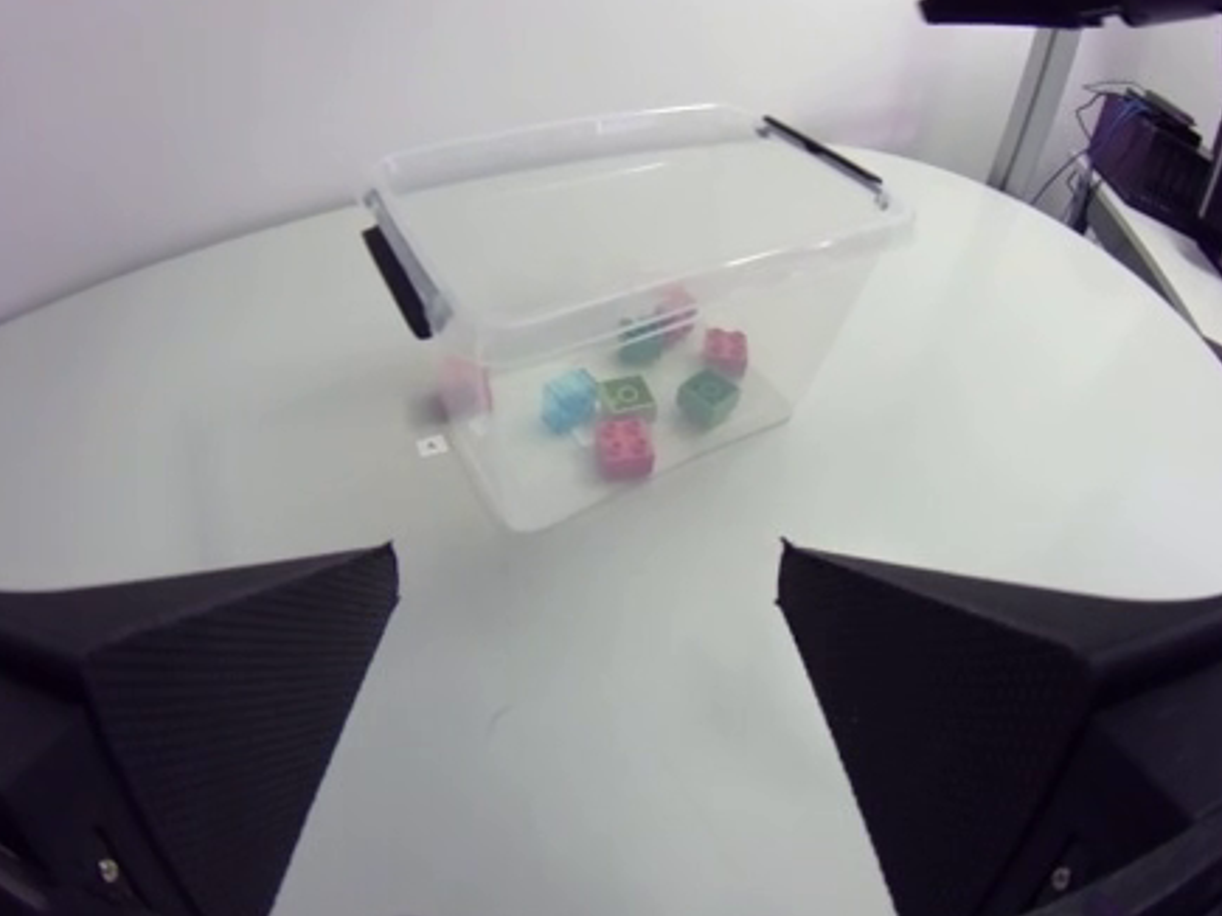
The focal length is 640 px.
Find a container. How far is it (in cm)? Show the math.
Position in the image: (627, 257)
Edges: (602, 118), (713, 451)
Size in the image = √((713 − 602)² + (451 − 118)²) = 351 px
Actual size ≈ 22.5 cm
Depth = focal length × actual size / size in the image = 640 × 22.5 / 351 = 41.0 cm
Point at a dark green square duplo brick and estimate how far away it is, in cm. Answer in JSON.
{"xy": [709, 391], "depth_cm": 35.9}
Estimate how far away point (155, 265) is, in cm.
56.5
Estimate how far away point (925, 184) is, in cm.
81.0
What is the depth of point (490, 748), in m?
0.279
